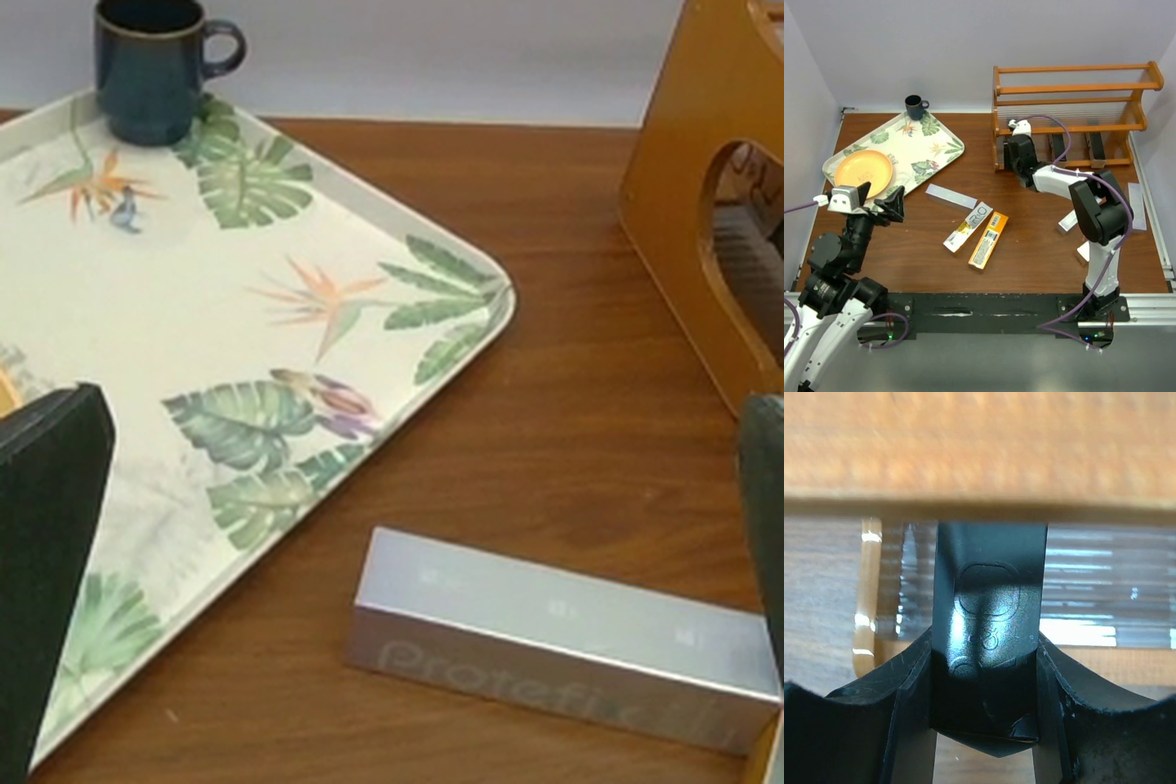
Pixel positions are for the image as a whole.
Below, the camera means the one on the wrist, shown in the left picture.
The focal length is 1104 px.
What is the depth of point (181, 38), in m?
0.631
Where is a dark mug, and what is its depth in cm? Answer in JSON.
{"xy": [153, 60], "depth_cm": 63.1}
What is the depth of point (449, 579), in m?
0.432
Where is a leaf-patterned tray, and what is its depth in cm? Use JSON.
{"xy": [266, 314], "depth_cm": 57.7}
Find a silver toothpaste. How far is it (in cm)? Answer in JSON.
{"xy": [562, 638], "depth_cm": 42.2}
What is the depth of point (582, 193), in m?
0.729
